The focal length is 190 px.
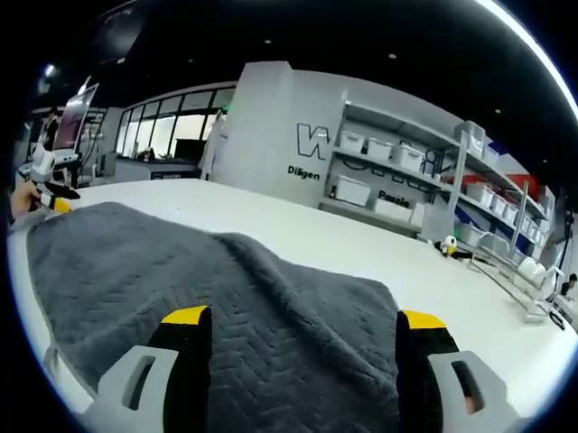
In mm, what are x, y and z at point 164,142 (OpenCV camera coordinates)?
(-3320, -2037, 3431)

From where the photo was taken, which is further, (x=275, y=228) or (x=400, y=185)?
(x=400, y=185)

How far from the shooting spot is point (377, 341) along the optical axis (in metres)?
0.17

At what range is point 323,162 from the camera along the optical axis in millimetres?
2497

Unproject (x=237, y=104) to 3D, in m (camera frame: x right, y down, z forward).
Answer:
(-0.968, -1.842, 2.343)

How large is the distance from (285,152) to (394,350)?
267.5cm

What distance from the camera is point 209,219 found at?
1.411 feet

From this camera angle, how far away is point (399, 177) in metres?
2.31

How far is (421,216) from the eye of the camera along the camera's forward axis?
193.3 cm

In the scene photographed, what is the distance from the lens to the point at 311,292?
0.24 metres

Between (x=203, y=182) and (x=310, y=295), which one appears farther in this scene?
(x=203, y=182)

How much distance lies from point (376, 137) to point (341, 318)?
2.64 metres

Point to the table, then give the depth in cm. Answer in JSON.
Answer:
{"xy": [379, 248], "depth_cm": 54.6}

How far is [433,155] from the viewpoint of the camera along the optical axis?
2123mm

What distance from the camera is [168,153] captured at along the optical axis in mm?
3473

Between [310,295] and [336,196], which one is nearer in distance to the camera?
[310,295]

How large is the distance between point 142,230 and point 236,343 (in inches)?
11.11

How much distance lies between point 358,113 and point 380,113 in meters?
0.33

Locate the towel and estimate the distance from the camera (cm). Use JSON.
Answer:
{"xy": [208, 298], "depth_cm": 18.2}
